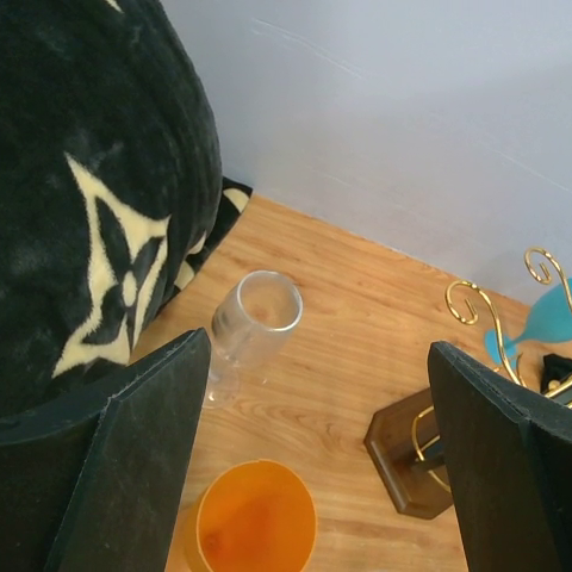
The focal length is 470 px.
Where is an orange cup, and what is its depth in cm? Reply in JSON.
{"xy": [252, 523], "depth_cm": 37.8}
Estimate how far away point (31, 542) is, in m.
0.06
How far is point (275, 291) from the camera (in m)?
0.41
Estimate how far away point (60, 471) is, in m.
0.07
